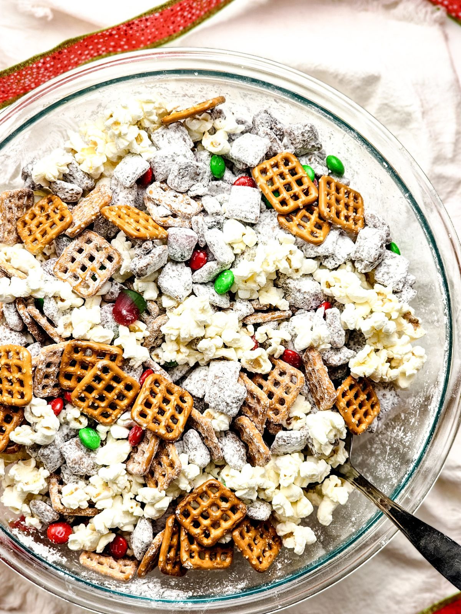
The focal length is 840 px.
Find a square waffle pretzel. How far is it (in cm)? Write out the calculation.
Location: (162, 408)
Opposite edges: (148, 377), (176, 439)
Apparent size = √((176 - 148)² + (439 - 377)²) = 68 px
True size ≈ 3.7 cm
Distance = focal length · true size / apparent size = 840 · 3.7 / 68 = 45.7 cm
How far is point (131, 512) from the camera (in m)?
0.468
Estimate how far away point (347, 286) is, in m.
0.476
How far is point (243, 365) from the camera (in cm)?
47.4
